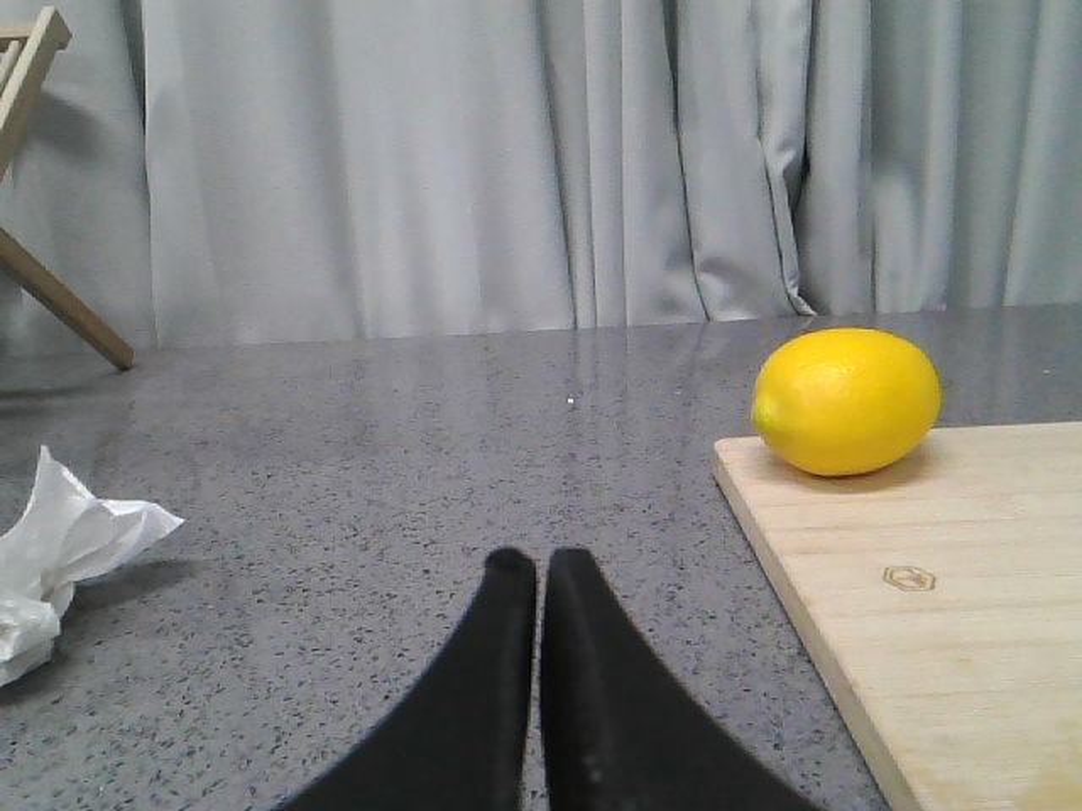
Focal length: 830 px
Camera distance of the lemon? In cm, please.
34.3 cm
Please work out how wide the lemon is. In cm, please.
7.8 cm
